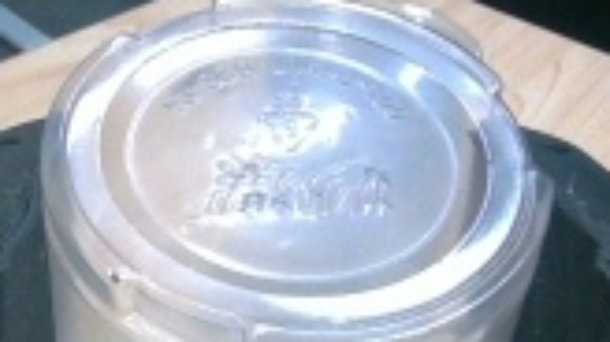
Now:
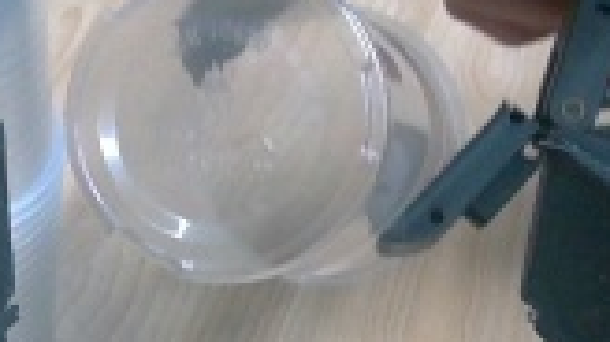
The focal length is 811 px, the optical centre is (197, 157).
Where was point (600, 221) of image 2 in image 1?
on the gripper
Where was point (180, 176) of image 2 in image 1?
out of view
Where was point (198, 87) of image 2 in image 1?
out of view
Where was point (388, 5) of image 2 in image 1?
out of view
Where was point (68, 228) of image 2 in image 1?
out of view
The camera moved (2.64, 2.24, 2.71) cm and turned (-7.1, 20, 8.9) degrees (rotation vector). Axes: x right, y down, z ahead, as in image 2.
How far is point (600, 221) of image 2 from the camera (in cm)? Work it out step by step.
Match in image 1: it moves with the camera, so can't triangulate
Estimated depth ≈ 8.8 cm
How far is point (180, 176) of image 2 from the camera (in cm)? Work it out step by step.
Match in image 1: out of view, so can't triangulate
Estimated depth ≈ 12.5 cm
